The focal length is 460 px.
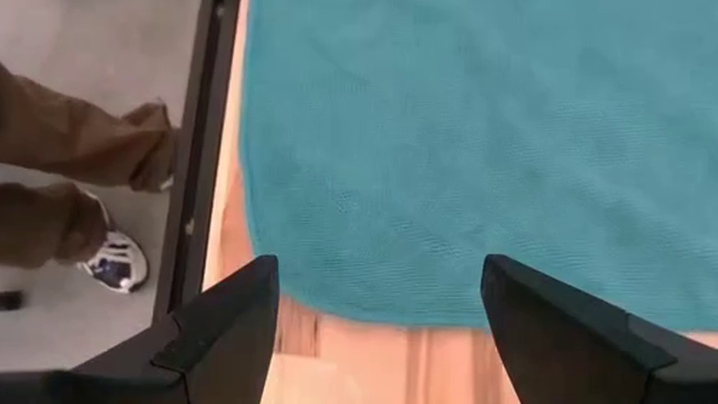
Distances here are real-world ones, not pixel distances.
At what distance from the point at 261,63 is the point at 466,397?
0.523 ft

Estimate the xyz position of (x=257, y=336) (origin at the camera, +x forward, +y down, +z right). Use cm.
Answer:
(8.4, 2.5, -1.9)

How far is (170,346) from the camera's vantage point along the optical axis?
0.062 meters

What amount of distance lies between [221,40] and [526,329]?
185 mm

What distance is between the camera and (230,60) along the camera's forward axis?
0.209 metres

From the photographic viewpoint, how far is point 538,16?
187 millimetres

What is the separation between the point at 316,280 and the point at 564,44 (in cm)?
13.4

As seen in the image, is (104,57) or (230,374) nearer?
(230,374)

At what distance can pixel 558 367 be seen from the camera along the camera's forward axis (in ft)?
0.254

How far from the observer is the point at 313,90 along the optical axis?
0.198 m

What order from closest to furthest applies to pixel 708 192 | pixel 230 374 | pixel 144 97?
pixel 230 374, pixel 708 192, pixel 144 97

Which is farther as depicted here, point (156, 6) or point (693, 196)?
point (156, 6)

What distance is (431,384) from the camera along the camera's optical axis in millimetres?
167

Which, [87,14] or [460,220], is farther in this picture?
[87,14]

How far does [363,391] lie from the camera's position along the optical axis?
0.170 m

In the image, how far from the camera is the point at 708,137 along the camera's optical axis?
0.545ft

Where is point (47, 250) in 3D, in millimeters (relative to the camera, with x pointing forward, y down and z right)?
(820, 89, -570)

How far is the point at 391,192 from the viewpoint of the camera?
18.1 centimetres

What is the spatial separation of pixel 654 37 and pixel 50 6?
1517mm

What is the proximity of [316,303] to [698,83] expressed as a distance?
16.3cm

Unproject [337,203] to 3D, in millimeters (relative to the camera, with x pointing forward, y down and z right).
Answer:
(184, 1, -9)

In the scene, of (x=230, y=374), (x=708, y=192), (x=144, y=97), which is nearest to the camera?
(x=230, y=374)

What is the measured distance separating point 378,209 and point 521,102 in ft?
0.228
